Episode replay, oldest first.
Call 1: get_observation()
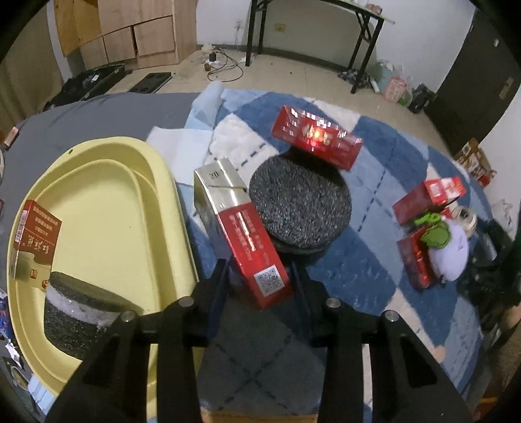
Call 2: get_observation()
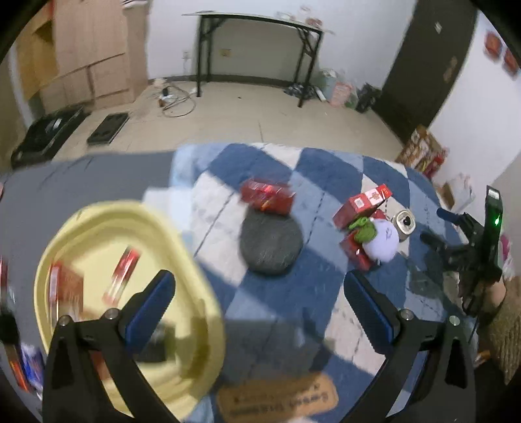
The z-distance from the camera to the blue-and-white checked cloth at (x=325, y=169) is 32 centimetres.
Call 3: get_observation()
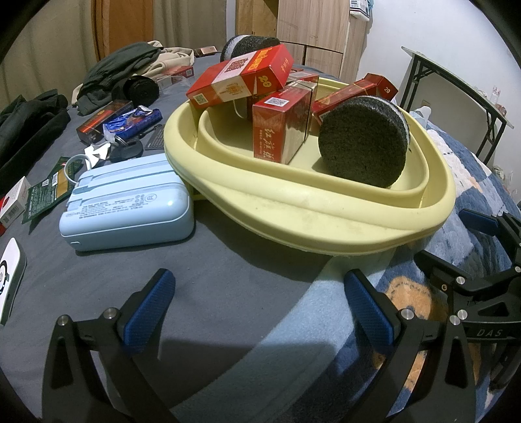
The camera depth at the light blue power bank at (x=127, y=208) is 9 centimetres.
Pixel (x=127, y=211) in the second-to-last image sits 19 centimetres from the camera.
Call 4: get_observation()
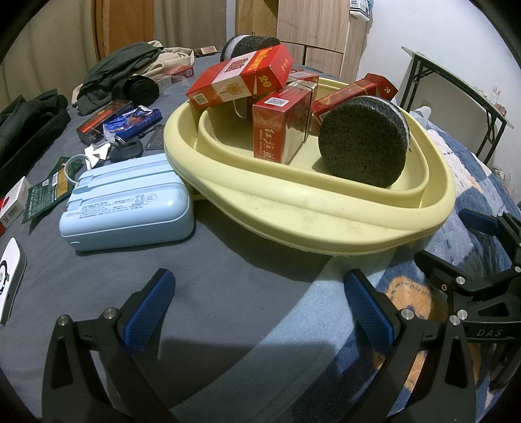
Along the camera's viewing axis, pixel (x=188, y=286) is 10 centimetres out.
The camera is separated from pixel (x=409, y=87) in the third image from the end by 117 centimetres.
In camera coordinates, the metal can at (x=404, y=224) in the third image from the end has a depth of 25 centimetres.
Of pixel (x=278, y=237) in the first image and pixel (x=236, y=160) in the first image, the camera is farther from pixel (x=236, y=160) in the first image.
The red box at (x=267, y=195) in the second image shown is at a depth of 19 centimetres.
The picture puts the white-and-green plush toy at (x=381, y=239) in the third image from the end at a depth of 21 centimetres.
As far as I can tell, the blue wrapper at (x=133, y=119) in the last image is 17 centimetres from the camera.
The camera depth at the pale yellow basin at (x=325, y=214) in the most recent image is 8 centimetres.
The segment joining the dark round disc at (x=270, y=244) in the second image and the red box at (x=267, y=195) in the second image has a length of 5 centimetres.
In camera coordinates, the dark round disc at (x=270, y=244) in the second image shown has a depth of 19 centimetres.
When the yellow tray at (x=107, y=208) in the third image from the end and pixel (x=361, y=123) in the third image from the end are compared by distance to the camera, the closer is the yellow tray at (x=107, y=208) in the third image from the end.
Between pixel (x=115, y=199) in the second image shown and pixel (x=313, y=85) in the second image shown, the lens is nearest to pixel (x=115, y=199) in the second image shown.
